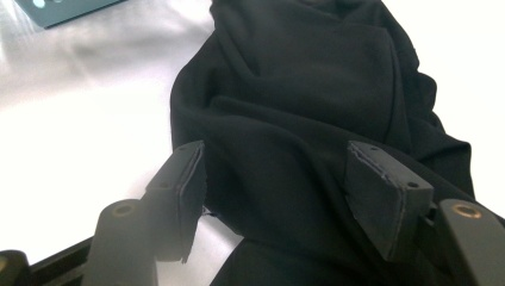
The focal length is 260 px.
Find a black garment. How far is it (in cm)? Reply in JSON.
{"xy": [300, 81], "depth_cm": 17.0}
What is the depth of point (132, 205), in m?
0.067
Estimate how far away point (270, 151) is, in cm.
13.4
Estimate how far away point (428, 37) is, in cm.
20.5
